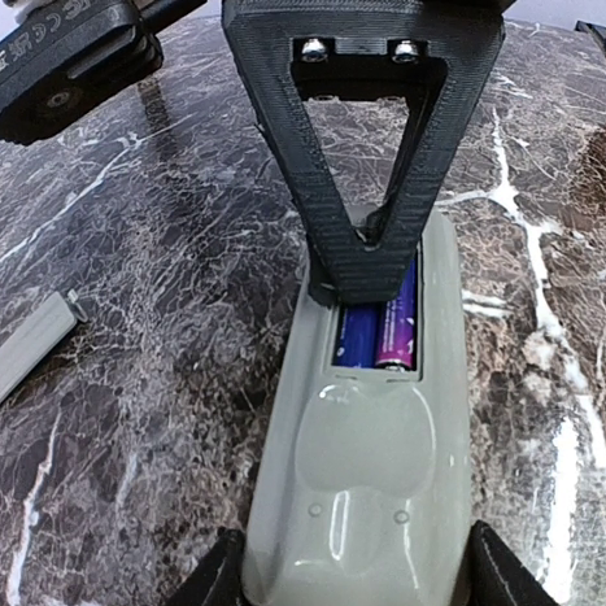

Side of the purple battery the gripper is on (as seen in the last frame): left
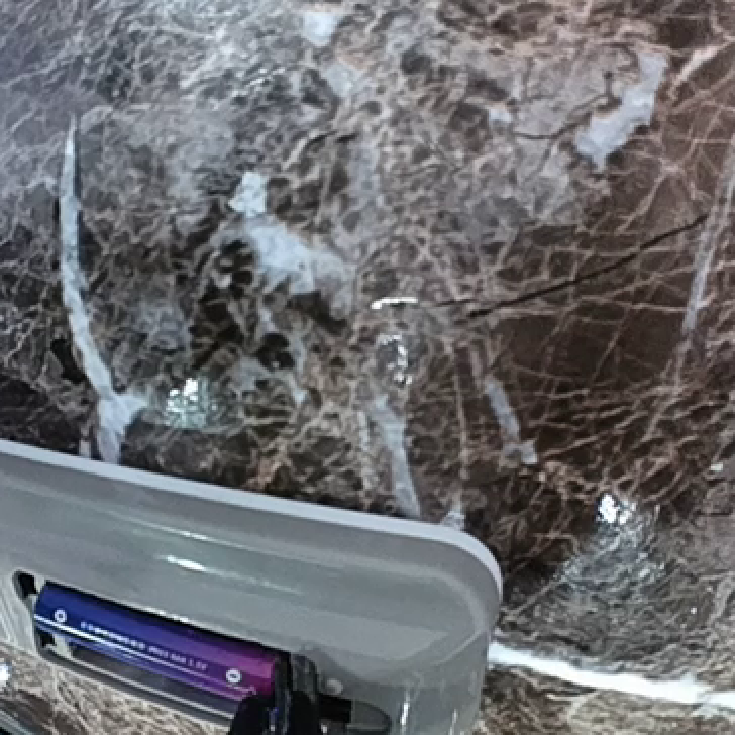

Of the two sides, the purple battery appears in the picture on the left.
